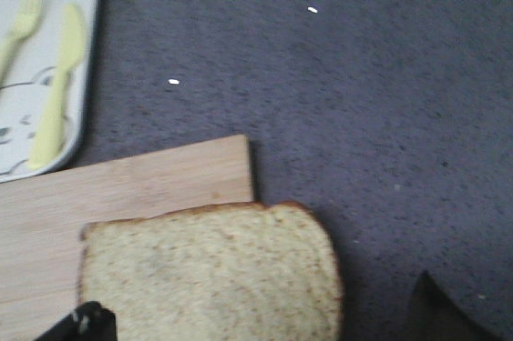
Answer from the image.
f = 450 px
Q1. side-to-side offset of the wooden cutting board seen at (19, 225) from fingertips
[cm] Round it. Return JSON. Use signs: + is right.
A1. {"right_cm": -16}

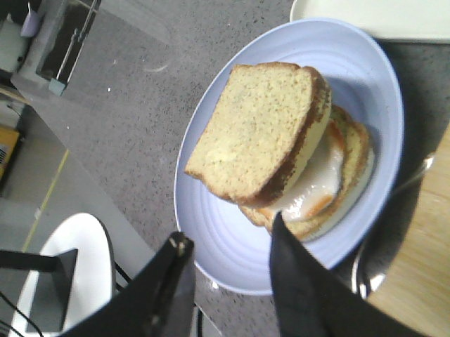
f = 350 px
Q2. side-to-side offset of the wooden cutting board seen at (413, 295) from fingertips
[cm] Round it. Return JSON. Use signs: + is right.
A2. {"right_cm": 10}

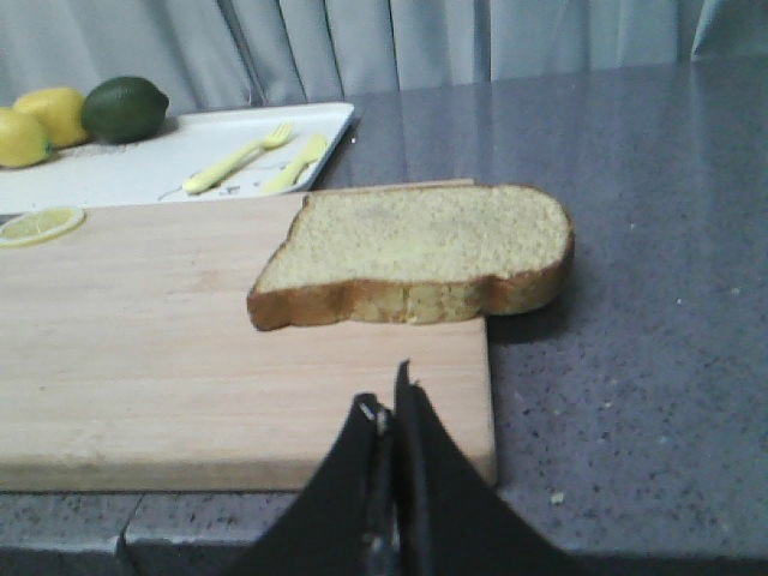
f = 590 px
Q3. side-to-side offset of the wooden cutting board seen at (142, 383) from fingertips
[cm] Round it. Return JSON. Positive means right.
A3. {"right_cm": -10}

